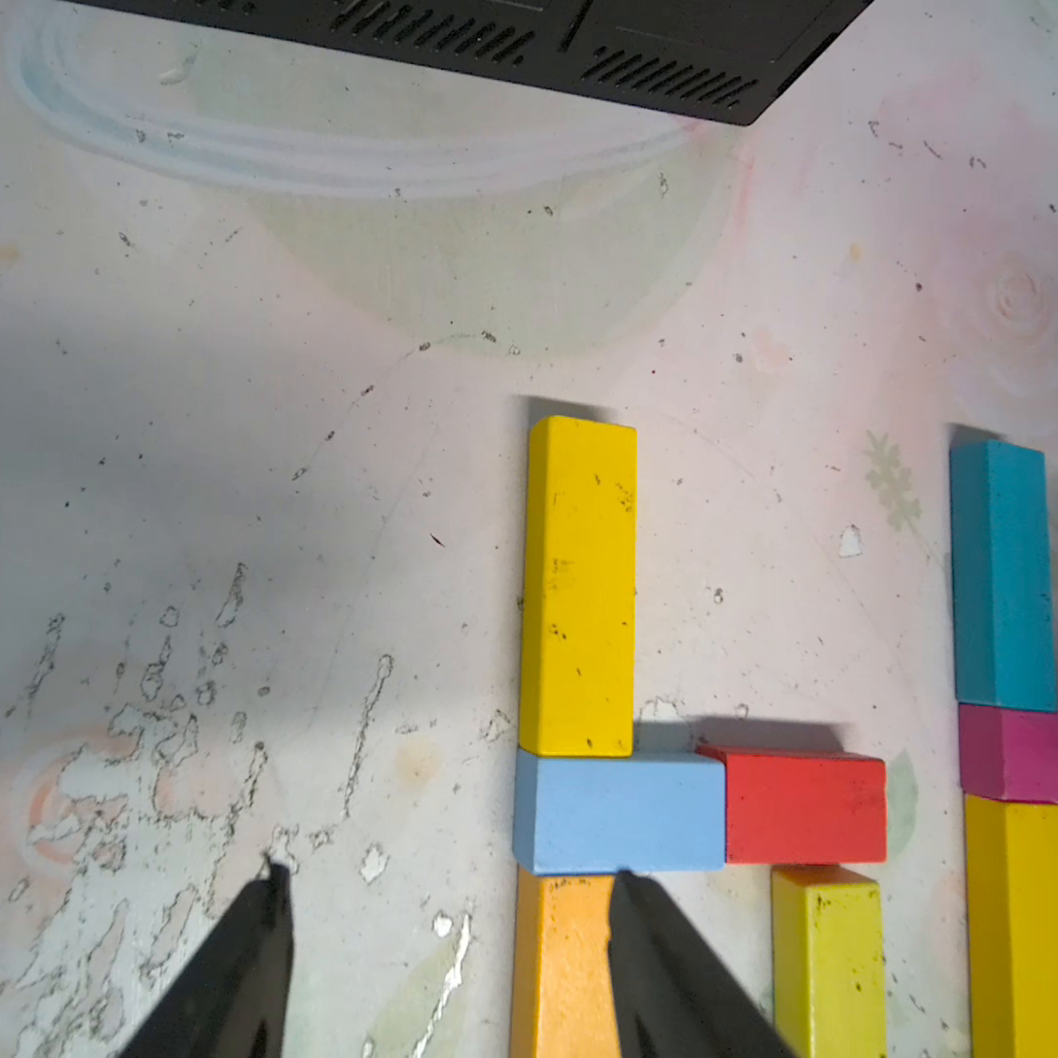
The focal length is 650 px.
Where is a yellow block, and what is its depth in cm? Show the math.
Location: (581, 457)
Edges: (525, 586), (635, 588)
Apparent span = √((635 − 525)² + (588 − 586)²) = 110 px
Physical span ≈ 3.2 cm
Depth = focal length × physical span / apparent span = 650 × 3.2 / 110 = 18.9 cm
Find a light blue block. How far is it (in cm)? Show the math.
Location: (633, 812)
Edges: (515, 812), (725, 812)
Apparent span = 725 − 515 = 210 px
Physical span ≈ 6.2 cm
Depth = focal length × physical span / apparent span = 650 × 6.2 / 210 = 19.2 cm
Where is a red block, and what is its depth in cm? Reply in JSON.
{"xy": [808, 808], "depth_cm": 19.9}
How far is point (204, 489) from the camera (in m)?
0.175
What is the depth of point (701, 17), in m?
0.193
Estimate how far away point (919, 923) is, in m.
0.224
